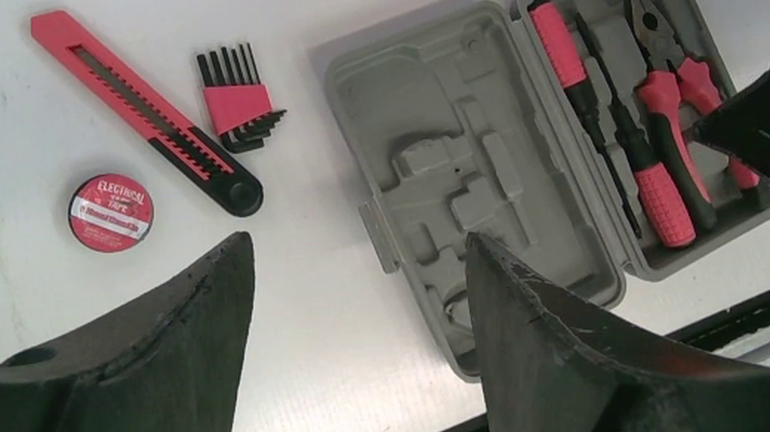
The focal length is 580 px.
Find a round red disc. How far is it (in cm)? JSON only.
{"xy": [111, 210], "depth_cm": 30.8}
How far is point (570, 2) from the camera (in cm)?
37.1
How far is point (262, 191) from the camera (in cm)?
32.4
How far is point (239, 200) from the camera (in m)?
0.32
